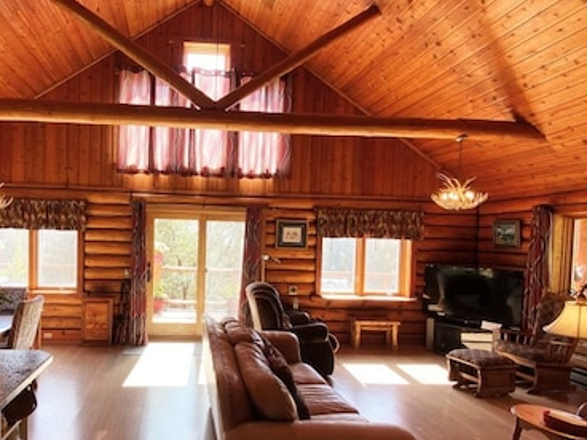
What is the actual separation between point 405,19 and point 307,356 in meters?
3.72

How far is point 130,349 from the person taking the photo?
21.0ft

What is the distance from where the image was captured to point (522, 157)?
6614 millimetres

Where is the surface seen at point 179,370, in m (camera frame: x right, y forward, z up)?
(-1.39, 5.51, -1.83)

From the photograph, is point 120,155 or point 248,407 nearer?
point 248,407

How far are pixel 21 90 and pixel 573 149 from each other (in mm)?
6688

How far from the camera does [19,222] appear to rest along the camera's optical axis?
6.49 meters

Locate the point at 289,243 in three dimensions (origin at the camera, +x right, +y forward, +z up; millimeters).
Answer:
(-112, 7662, -381)

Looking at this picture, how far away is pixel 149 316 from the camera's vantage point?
23.2ft

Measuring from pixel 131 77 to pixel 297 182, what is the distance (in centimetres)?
295

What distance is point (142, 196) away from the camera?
696cm

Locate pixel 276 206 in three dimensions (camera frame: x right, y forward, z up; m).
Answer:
(-0.31, 7.62, 0.20)

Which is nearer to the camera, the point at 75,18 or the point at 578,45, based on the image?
the point at 578,45

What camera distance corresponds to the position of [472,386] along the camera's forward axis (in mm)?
5702

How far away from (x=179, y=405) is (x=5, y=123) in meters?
4.95

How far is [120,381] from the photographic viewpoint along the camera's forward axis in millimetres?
4940

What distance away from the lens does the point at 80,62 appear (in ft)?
21.3

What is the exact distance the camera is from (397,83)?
6.45 m

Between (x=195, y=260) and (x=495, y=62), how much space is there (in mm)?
4624

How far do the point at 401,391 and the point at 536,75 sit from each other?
134 inches

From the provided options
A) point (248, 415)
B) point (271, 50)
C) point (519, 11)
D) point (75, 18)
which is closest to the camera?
point (248, 415)

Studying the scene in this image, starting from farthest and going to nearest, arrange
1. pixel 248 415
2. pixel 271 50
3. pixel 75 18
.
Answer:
pixel 271 50, pixel 75 18, pixel 248 415
